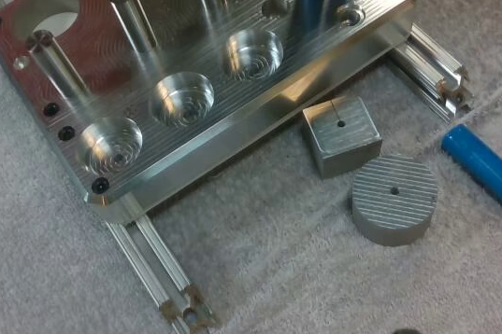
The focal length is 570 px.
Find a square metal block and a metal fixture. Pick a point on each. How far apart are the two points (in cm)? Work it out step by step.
Square metal block: at (342, 135), depth ≈ 35.5 cm
Metal fixture: at (432, 73), depth ≈ 37.3 cm
Offset across the image ≈ 7.4 cm
Depth offset = 37.3 - 35.5 = 1.8 cm
Total distance = √(offset across the image² + depth offset²) = √(7.4² + 1.8²) = 7.6 cm
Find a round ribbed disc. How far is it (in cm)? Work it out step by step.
Position in the image: (394, 187)
Opposite edges: (394, 156), (394, 245)
Size in pixels = 245 - 156 = 89 px
Real size ≈ 5.4 cm
Distance = focal length × real size / size in pixels = 570 × 5.4 / 89 = 34.6 cm
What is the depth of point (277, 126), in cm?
39.8
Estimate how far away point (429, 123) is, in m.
0.384
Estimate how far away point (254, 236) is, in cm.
36.6
